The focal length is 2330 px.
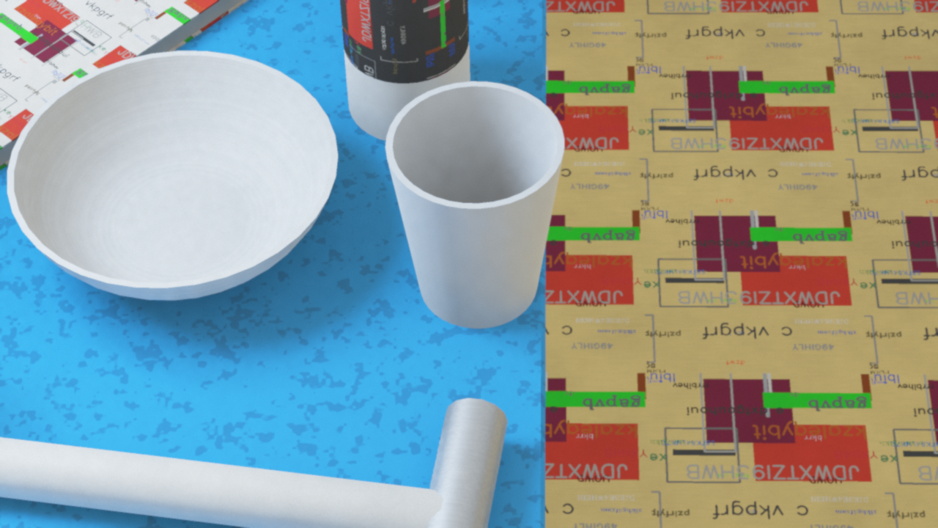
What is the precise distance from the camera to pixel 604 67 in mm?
2048

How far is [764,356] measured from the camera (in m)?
1.826

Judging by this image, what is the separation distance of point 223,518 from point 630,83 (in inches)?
44.58

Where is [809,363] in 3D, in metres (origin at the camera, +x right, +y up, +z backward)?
(0.266, -0.078, -1.820)

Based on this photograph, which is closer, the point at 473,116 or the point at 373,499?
the point at 373,499

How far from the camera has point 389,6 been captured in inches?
41.59

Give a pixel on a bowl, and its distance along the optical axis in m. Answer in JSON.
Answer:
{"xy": [173, 174], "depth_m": 1.106}

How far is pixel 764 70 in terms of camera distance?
2042 millimetres

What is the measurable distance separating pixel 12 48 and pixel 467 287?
28.8 centimetres

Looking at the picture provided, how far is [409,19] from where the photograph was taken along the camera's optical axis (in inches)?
41.81

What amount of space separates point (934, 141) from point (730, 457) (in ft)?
1.272

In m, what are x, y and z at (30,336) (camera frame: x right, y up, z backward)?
(-0.197, -0.033, -1.045)

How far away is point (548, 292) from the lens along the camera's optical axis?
6.152ft

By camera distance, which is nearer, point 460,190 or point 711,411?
point 460,190

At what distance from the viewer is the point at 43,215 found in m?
1.063

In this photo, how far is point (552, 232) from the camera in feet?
6.296

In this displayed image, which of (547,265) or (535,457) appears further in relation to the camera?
(547,265)

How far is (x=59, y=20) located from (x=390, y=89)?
187 mm
